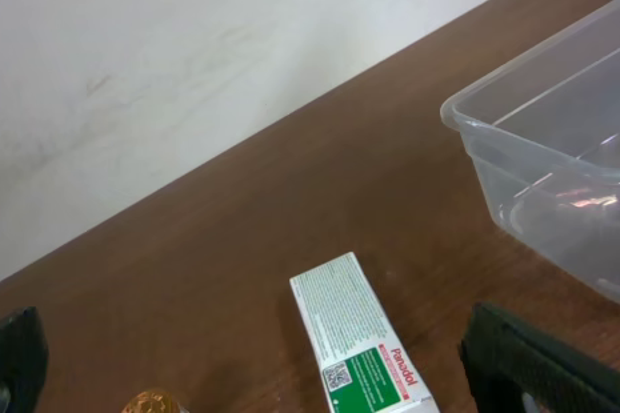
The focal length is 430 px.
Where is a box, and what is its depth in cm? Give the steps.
Location: (368, 372)
Edges: (319, 367), (392, 331)
Span in the image = sqrt((392 - 319)**2 + (367 - 331)**2) = 81 px
Actual span ~ 4.7 cm
Depth = focal length * actual span / span in the image = 430 * 4.7 / 81 = 25.0 cm
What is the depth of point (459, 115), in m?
0.262
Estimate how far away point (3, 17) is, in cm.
50.9
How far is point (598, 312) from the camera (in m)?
0.231
